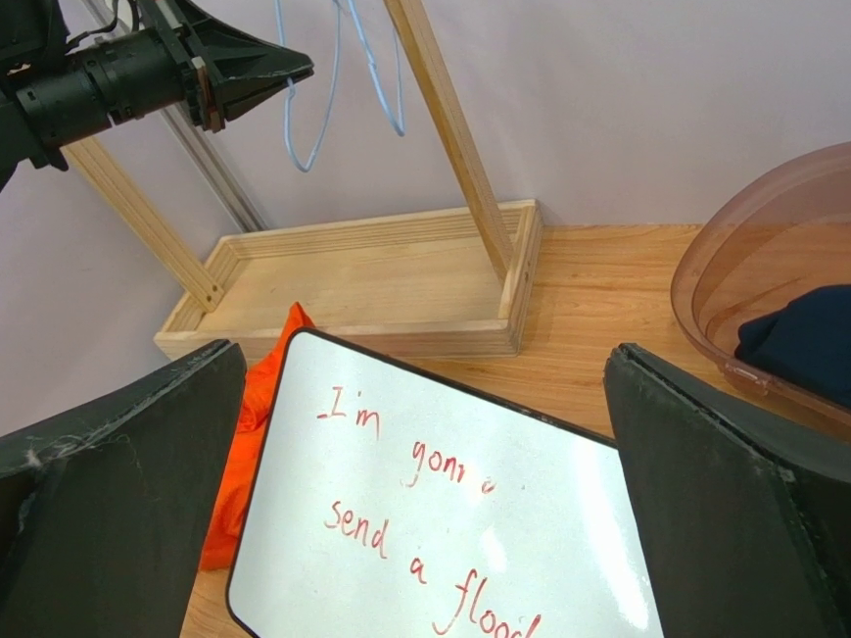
The camera's distance to the board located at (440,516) comes out to 497 millimetres.
Relative to the end effector, the board falls on the right.
